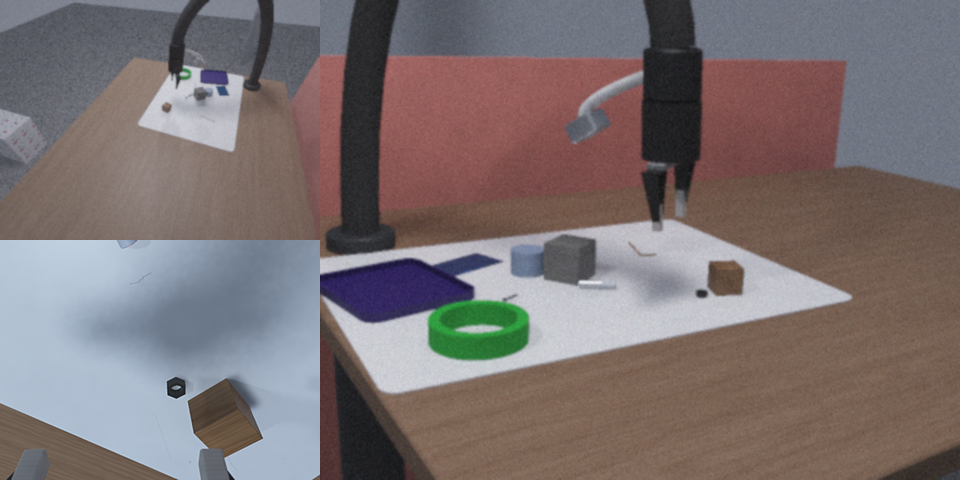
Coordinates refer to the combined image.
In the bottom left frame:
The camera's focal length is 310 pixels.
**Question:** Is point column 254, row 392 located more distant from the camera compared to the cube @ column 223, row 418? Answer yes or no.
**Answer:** yes

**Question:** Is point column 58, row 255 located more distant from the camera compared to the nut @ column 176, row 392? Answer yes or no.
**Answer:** no

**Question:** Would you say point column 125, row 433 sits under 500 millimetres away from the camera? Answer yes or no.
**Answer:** yes

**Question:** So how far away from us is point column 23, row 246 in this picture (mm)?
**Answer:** Point column 23, row 246 sits about 169 millimetres away.

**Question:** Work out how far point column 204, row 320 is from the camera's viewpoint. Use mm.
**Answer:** I'd estimate 199 millimetres.

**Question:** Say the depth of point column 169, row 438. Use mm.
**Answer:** I'd say 256 millimetres.

